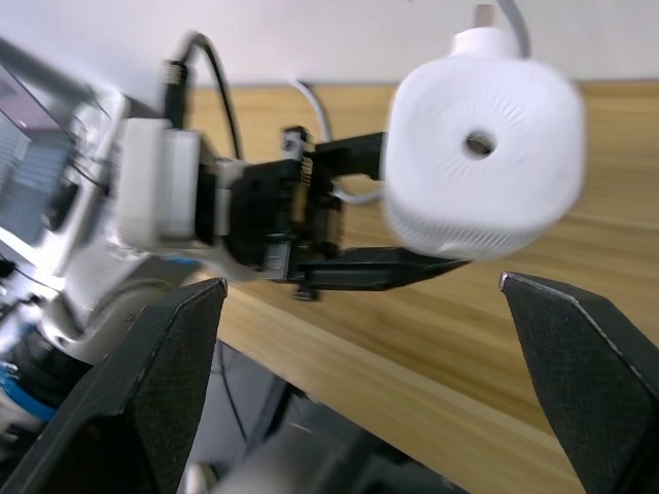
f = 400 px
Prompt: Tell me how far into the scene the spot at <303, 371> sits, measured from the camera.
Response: 0.346 meters

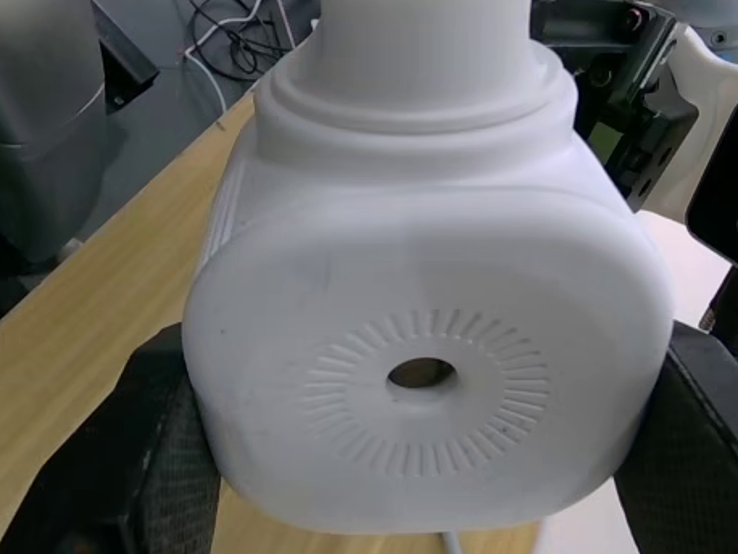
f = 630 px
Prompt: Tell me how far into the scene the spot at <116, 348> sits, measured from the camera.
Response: 0.247 meters

